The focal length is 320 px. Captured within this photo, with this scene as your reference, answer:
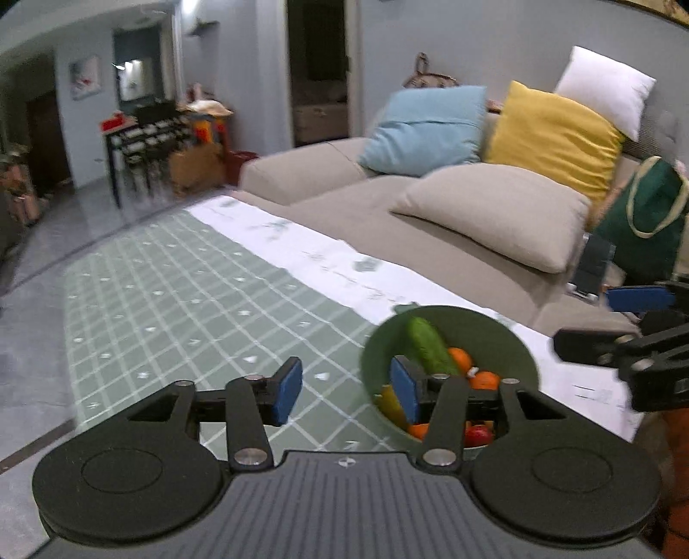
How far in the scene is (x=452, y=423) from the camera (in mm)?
74

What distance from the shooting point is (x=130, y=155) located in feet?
8.42

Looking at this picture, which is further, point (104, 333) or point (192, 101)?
point (192, 101)

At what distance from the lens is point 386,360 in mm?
378

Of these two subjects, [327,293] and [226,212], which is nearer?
[327,293]

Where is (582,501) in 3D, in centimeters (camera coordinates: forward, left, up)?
(3.6, -4.3, -3.9)

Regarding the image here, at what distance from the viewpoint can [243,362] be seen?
41.9 centimetres

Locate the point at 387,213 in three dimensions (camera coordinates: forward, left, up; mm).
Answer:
(792, -105, 185)

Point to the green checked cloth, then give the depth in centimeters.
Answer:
(194,293), 55.5 centimeters

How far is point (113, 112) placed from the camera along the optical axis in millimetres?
3109

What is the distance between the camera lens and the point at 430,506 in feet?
0.15

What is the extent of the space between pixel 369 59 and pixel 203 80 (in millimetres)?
2242

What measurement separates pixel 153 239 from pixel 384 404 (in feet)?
2.49

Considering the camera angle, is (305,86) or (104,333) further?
(305,86)

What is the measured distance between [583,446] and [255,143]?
110.06 inches

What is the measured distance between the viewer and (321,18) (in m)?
3.30

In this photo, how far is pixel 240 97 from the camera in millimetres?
2297

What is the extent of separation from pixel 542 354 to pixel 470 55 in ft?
4.00
